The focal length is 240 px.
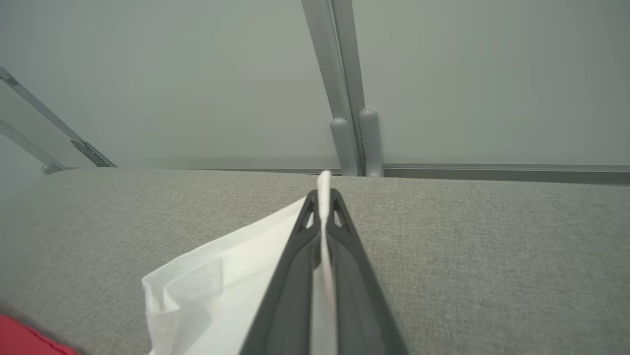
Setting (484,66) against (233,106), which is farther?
(233,106)

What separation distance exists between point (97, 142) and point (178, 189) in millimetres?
832

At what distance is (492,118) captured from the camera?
15.97 inches

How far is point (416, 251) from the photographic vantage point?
16.9 centimetres

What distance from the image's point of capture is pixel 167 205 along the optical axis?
264 millimetres

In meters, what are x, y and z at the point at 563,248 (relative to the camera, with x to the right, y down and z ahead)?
(0.158, 0.046, 0.148)

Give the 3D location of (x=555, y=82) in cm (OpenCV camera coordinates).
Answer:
(34.6, -13.5, 33.7)

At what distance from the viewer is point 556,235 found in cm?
15.5

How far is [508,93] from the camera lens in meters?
0.369

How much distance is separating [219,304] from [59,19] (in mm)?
714

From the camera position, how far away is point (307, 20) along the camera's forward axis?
1.208 feet

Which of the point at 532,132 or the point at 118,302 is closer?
the point at 118,302

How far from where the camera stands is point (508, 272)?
0.479 ft

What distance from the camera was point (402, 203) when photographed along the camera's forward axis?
202 mm

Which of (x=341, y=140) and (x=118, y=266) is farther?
(x=341, y=140)

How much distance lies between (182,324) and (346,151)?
0.430 metres

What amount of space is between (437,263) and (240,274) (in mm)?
138
